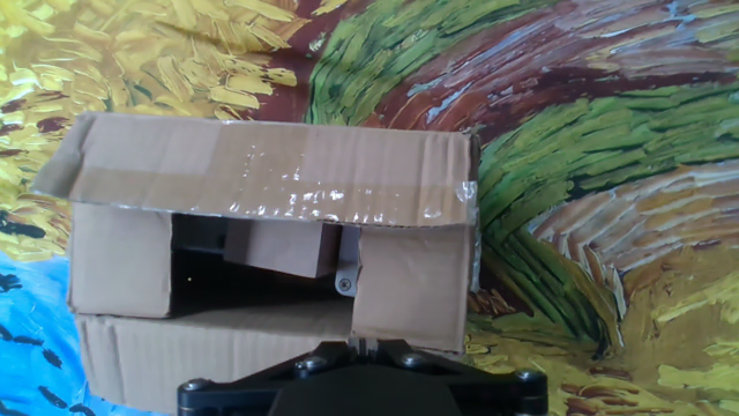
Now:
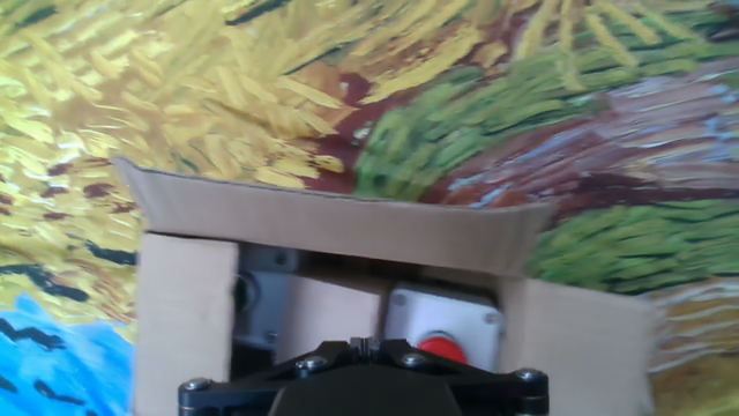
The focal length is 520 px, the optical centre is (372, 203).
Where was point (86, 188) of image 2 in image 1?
[40, 123]
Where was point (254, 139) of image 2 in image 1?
[206, 57]
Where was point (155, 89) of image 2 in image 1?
[106, 17]
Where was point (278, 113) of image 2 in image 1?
[230, 30]
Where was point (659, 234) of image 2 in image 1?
[624, 125]
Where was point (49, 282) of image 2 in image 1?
[4, 221]
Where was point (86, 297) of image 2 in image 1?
[42, 233]
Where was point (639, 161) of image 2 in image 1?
[600, 51]
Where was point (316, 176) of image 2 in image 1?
[271, 92]
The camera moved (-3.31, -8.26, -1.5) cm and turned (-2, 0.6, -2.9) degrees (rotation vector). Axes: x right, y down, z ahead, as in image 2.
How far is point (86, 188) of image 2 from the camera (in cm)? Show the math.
In image 1: (40, 123)
Lens distortion: small
Corrected for the turn = (40, 123) rotated by (2, -0.6, 2.9) degrees = (35, 87)
Disparity in y = 87 - 188 = -101 px
Pixels from centre = 87 - 203 = -116 px
Depth = (focal length × move down - pixels from centre × move ahead) / disparity = (520 × (-8.26) - (-116) × (-1.5)) / (-101) = (-4295.2 - 174) / (-101) = -4469.2 / (-101) = 44.2 cm
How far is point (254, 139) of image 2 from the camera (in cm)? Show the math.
In image 1: (206, 57)
Lens distortion: small
Corrected for the turn = (206, 57) rotated by (2, -0.6, 2.9) degrees = (206, 28)
Disparity in y = 28 - 139 = -111 px
Pixels from centre = 28 - 203 = -175 px
Depth = (focal length × move down - pixels from centre × move ahead) / disparity = (520 × (-8.26) - (-175) × (-1.5)) / (-111) = (-4295.2 - 262.5) / (-111) = -4557.7 / (-111) = 41.1 cm
